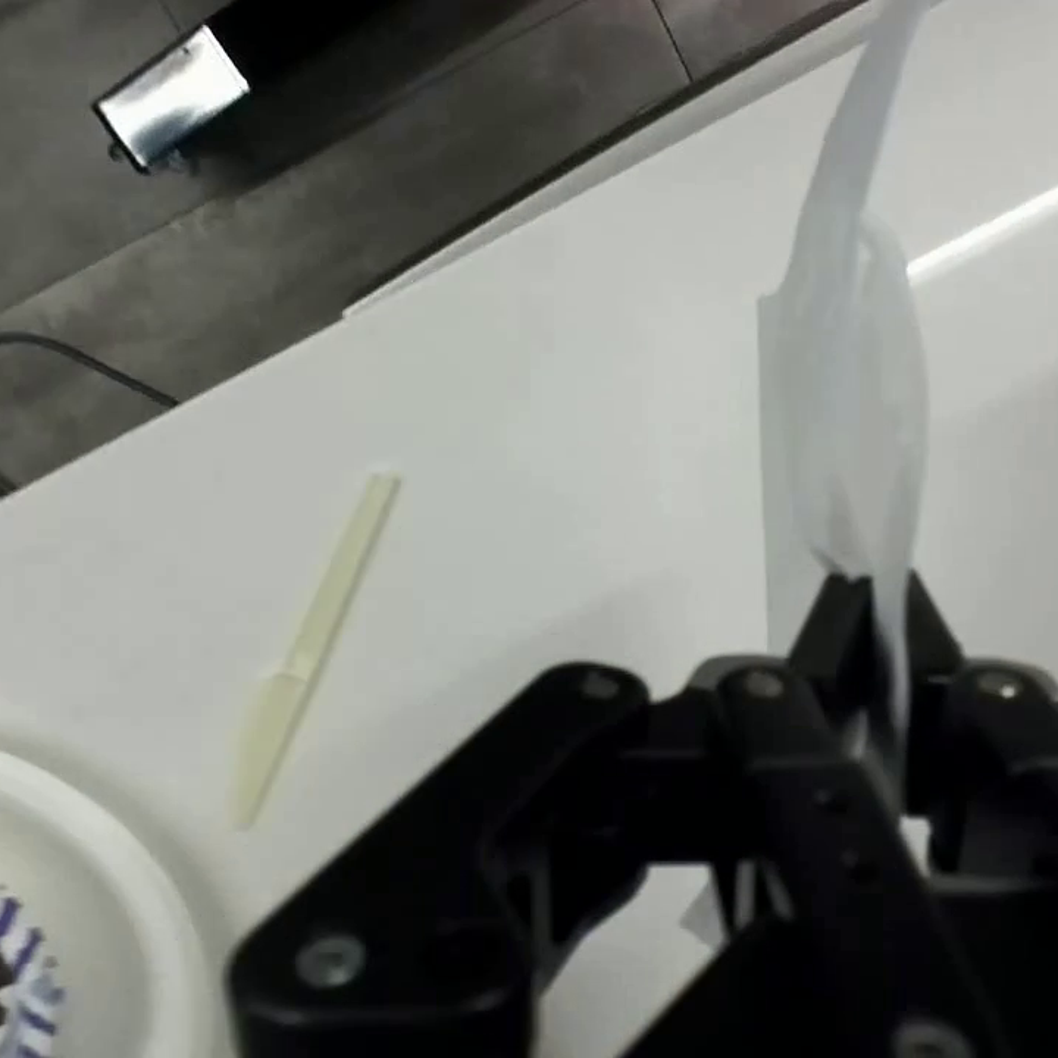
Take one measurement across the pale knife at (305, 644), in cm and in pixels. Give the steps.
True size ≈ 14.3 cm
Opposite edges: (232, 815), (379, 473)
Apparent size = √((379 - 232)² + (815 - 473)²) = 372 px
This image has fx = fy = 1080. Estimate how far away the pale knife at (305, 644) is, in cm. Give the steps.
Distance = focal length × true size / apparent size = 1080 × 14.3 / 372 = 41.5 cm
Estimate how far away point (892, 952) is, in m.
0.077
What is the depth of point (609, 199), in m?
0.370
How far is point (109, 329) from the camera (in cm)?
116.1
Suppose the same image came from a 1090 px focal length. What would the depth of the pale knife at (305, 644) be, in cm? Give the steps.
Distance = focal length × true size / apparent size = 1090 × 14.3 / 372 = 41.9 cm
